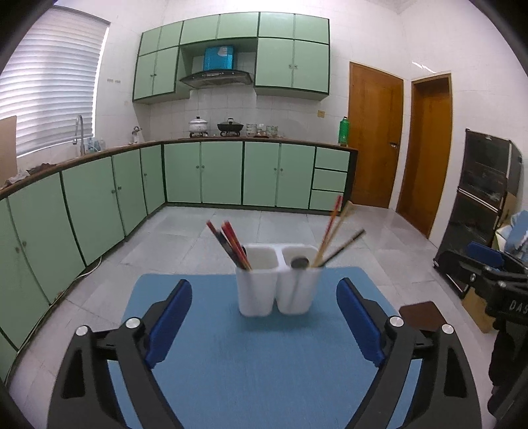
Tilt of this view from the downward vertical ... 67 deg
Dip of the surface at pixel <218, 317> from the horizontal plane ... 0 deg
